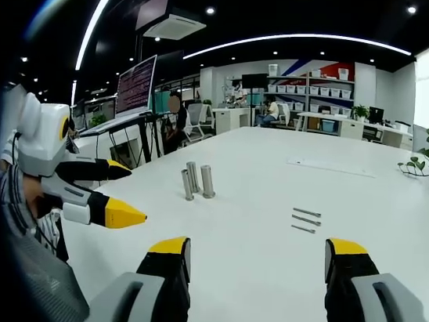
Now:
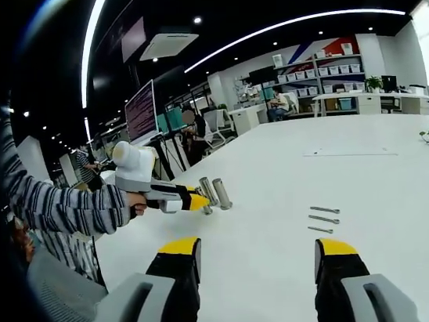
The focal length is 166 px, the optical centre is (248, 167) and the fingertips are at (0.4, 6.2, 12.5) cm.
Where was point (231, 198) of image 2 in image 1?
[214, 188]
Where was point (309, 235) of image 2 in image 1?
[293, 233]
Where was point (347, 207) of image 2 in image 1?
[328, 212]
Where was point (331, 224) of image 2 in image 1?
[313, 225]
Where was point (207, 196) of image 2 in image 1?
[190, 181]
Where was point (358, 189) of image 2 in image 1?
[338, 199]
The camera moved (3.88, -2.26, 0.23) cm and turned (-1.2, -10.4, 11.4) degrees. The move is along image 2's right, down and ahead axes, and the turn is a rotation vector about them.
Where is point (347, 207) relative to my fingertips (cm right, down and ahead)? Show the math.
In image 1: (328, 212)
Lens distortion: too large to triangulate
Depth ≈ 24.0 cm
Right of the camera ≈ 16.6 cm
Down from the camera ≈ 6.7 cm
Offset = (right, down, depth) - fingertips = (16.6, 6.7, 24.0) - (0.4, 6.2, 12.5) = (16.2, 0.5, 11.5) cm
Between the fingers? no
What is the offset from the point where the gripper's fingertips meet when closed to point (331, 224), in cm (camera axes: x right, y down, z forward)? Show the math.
In image 1: (313, 225)
Lens distortion: too large to triangulate
Depth ≈ 22.0 cm
Right of the camera ≈ 12.6 cm
Down from the camera ≈ 8.7 cm
Offset = (right, down, depth) - fingertips = (12.6, 8.7, 22.0) - (0.4, 6.2, 12.5) = (12.2, 2.5, 9.5) cm
Between the fingers? no
